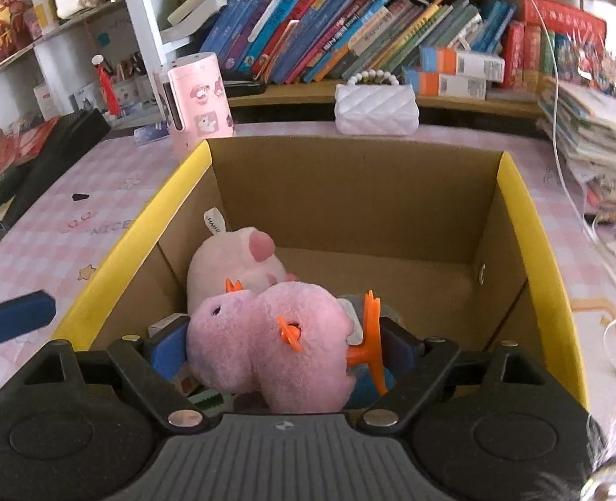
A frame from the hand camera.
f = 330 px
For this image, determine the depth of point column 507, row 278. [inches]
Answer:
~7.4 in
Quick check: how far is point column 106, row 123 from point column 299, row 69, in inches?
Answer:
~19.0 in
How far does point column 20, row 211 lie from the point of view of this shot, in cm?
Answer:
~45.0 cm
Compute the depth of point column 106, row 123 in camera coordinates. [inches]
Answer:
~25.6 in
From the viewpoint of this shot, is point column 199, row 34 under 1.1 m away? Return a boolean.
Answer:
True
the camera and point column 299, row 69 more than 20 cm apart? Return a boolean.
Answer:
True
